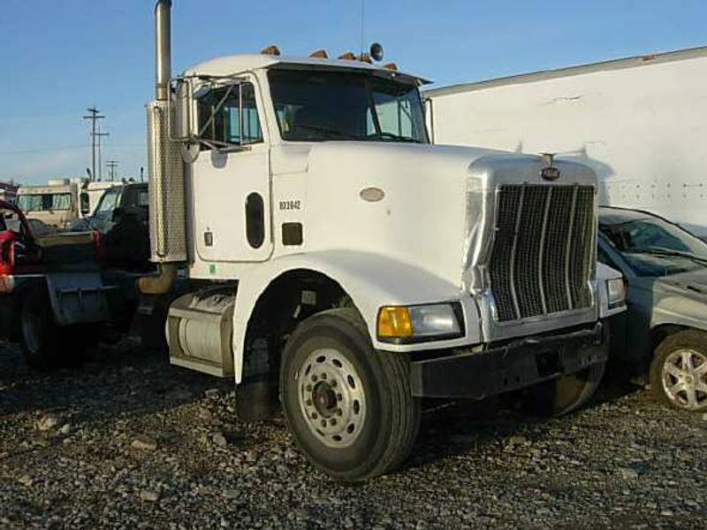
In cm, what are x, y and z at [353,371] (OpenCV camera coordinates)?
(0, 65, 520)

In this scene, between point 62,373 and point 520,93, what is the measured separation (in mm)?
6873

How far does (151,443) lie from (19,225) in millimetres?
4929

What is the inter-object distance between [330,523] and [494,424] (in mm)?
2353

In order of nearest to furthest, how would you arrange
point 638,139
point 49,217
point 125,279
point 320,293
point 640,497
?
point 640,497 → point 320,293 → point 125,279 → point 638,139 → point 49,217

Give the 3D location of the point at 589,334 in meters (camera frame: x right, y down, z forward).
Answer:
(1.60, 0.47, 5.75)

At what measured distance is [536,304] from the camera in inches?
216

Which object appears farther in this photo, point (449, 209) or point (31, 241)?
point (31, 241)

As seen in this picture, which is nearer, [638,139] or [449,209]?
[449,209]

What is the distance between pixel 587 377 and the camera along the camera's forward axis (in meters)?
6.44

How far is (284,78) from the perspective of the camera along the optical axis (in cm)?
649

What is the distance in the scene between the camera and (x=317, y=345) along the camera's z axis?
213 inches

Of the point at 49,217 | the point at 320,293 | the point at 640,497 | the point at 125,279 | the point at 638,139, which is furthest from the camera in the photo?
the point at 49,217

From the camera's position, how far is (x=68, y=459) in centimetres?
589

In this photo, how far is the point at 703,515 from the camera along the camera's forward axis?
4.63m

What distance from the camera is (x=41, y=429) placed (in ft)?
21.9

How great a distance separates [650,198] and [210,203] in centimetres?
590

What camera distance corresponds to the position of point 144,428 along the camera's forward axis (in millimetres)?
6656

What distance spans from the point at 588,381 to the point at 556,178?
5.87 ft

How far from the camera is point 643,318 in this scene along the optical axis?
276 inches

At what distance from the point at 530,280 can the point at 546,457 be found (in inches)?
49.0

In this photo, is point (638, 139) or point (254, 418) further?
point (638, 139)

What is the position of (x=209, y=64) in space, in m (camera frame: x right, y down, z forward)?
(-1.19, -1.65, 6.96)
